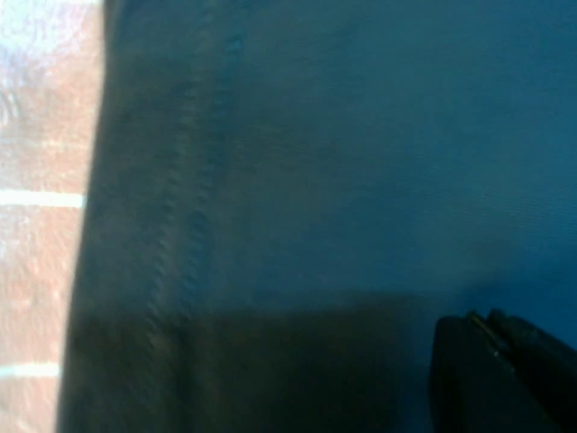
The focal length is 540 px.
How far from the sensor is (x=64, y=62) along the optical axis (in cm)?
10.2

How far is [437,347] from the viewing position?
11.5 centimetres

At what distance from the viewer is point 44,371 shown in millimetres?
119

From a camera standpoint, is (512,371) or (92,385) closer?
(512,371)

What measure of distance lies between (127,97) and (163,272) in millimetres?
38

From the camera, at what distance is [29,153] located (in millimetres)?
105

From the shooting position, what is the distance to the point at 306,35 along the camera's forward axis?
116 mm

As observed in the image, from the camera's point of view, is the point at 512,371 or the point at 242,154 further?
the point at 242,154

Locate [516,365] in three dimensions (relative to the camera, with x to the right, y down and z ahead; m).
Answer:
(0.041, 0.027, 0.099)

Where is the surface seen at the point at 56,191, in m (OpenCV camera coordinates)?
(-0.047, -0.005, 0.109)

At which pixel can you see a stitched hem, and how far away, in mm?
(174,198), 117 mm

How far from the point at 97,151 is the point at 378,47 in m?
0.064

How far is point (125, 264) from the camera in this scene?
118 mm

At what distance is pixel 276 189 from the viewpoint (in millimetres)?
124

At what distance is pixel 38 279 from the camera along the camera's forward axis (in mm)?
113

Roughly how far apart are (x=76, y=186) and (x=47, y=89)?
2.0 cm

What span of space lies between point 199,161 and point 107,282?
0.033 m

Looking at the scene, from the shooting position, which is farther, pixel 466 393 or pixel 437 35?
pixel 437 35
